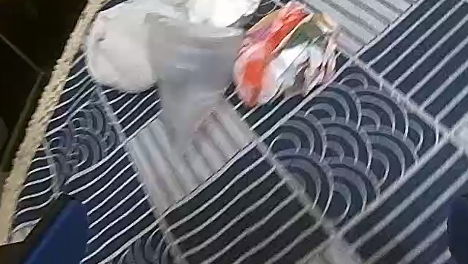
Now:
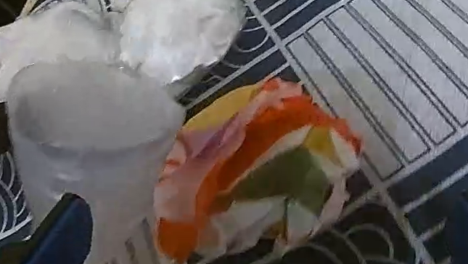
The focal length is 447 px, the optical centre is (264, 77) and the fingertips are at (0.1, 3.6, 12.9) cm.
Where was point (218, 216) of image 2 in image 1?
[274, 61]
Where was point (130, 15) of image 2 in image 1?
out of view
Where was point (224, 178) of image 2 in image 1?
[275, 42]
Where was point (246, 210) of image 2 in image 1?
[288, 54]
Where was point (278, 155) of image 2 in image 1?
[300, 25]
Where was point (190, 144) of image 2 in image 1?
[254, 35]
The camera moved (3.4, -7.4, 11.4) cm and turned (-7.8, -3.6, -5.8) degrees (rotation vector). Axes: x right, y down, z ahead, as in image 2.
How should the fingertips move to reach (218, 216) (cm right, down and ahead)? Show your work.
Same point in image 1: (274, 61)
Lens distortion: small
With the camera's turn undone = (274, 61) rotated by (7.8, 3.6, 5.8) degrees = (307, 2)
Shift in y = 2 - 216 = -214 px
Pixels from centre = 2 - 77 = -75 px
Depth = (focal length * move down - pixels from centre * move ahead) / shift = (447 * (-7.4) - (-75) * 11.4) / (-214) = (-3307.8 - (-855)) / (-214) = -2452.8 / (-214) = 11.5 cm
Right of the camera = (x - centre x) * depth / focal length = (218 - 264) * 11.5 / 447 = -1.2 cm
Down from the camera = (y - centre y) * depth / focal length = (216 - 77) * 11.5 / 447 = 3.6 cm
From the fingertips = (right, down, depth) - fingertips = (-1.2, 3.6, 11.5) - (0.1, 3.6, 12.9) = (-1.3, 0.0, -1.4) cm
Would the fingertips close on that exact spot? yes
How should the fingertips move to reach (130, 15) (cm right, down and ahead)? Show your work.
Same point in image 1: out of view, so can't triangulate
Depth ~ 16.9 cm
Right of the camera = (x - centre x) * depth / focal length = (130 - 264) * 16.9 / 447 = -5.1 cm
Down from the camera = (y - centre y) * depth / focal length = (15 - 77) * 16.9 / 447 = -2.3 cm
From the fingertips = (right, down, depth) - fingertips = (-5.1, -2.3, 16.9) - (0.1, 3.6, 12.9) = (-5.2, -5.9, 4.0) cm
Would the fingertips close on that exact spot? no
